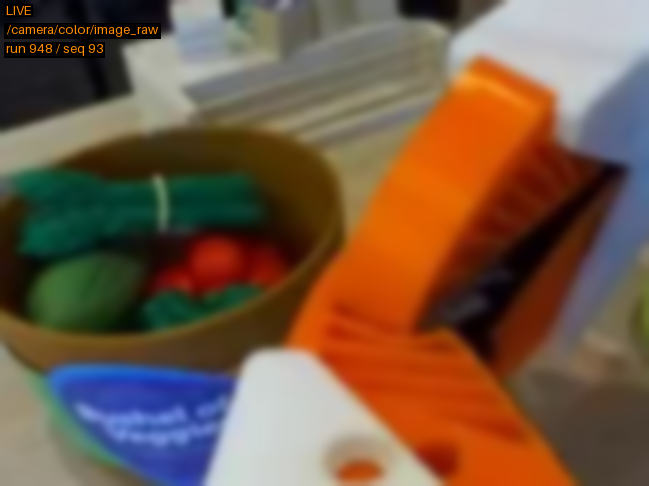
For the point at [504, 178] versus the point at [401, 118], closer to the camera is the point at [504, 178].
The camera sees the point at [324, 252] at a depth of 31.9 centimeters.
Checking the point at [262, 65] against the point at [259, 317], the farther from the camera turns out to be the point at [262, 65].
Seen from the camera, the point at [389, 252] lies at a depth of 15.7 centimeters.
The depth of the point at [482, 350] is 19.0 centimeters.
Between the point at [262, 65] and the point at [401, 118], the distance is 9.6 centimeters.
